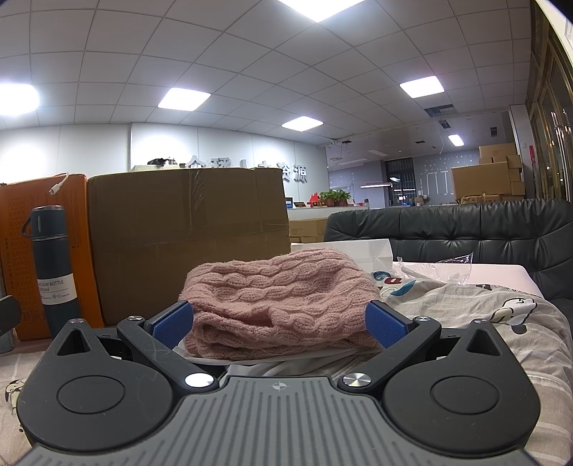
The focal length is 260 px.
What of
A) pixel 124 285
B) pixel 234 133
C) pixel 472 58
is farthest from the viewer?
pixel 234 133

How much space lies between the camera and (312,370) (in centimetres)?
25.2

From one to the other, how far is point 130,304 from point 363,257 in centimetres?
54.9

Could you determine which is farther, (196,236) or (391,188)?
(391,188)

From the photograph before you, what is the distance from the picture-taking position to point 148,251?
0.454 meters

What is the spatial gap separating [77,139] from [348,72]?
3707 millimetres

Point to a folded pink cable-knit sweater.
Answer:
[279, 305]

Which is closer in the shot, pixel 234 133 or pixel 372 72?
pixel 372 72

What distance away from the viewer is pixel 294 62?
2.518 meters

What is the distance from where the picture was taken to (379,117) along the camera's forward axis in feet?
13.592

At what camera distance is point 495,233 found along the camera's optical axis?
1.063m

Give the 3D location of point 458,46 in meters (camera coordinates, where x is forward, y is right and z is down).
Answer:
(1.783, 1.926, -2.040)

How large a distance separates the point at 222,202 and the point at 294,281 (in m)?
0.282

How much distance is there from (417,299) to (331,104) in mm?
4014

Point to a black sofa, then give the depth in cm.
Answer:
[466,229], 123.1 cm

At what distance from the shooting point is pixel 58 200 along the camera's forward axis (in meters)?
0.333

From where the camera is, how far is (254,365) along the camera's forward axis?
24.3cm

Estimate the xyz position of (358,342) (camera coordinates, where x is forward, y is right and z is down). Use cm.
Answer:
(26.7, 8.7, 11.2)

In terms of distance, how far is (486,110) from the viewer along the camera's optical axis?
3.167 metres
